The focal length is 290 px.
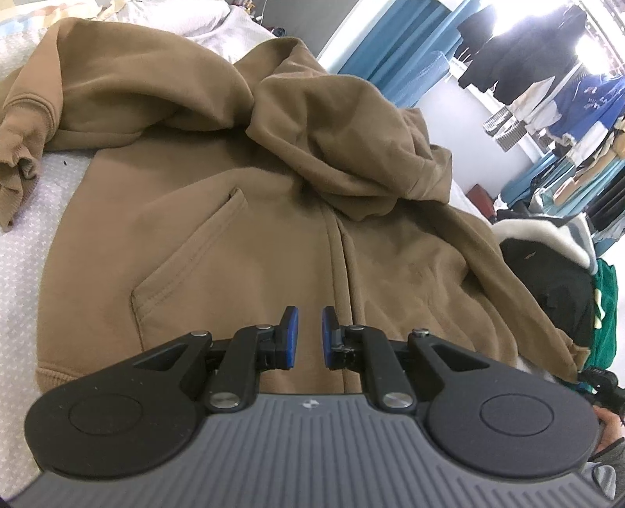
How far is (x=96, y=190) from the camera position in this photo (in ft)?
0.631

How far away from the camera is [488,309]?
1.236 feet

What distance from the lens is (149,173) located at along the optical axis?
24.5cm

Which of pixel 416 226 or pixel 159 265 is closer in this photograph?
pixel 159 265

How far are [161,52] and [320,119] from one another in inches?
8.27

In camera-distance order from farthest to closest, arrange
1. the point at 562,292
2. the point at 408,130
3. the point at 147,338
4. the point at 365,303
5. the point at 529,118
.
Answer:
the point at 529,118, the point at 562,292, the point at 408,130, the point at 365,303, the point at 147,338

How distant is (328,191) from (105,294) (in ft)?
0.884

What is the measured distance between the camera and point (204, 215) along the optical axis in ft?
0.759

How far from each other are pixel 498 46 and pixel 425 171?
133.2cm

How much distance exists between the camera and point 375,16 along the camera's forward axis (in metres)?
1.533

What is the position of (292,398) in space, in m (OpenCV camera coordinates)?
(-0.005, 0.036, 0.062)

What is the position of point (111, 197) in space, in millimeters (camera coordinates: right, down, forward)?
(-170, -40, 200)

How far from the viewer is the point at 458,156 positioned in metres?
2.230

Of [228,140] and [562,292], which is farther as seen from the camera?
[562,292]

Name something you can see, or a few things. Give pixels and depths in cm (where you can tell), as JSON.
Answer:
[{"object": "crumpled cuff", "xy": [16, 156]}, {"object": "white bed cover", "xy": [24, 274]}, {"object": "brown zip hoodie", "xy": [234, 235], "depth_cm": 25.3}]

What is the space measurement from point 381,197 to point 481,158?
93.01 inches

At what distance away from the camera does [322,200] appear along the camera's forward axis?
0.379m

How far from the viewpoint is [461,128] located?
6.825 feet
